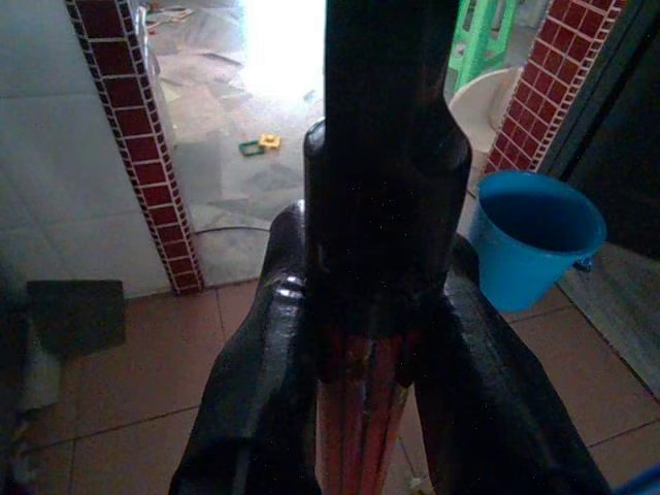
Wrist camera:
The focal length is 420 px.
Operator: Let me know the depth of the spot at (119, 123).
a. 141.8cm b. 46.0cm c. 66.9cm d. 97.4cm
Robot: c.
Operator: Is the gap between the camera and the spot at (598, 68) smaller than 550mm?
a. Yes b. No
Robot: b.
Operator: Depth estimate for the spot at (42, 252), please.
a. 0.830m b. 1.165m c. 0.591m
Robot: a.
